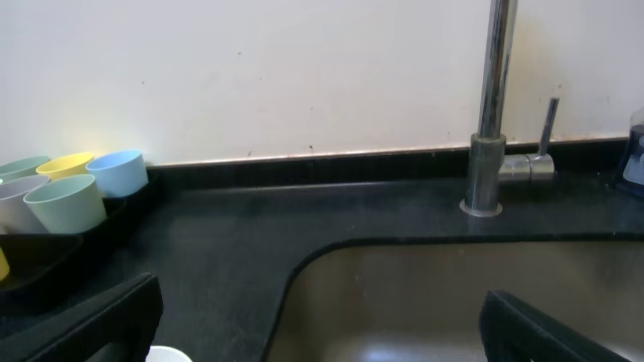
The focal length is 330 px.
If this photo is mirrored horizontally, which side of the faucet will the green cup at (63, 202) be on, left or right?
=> right
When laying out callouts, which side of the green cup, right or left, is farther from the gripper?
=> left
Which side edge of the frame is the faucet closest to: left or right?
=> right
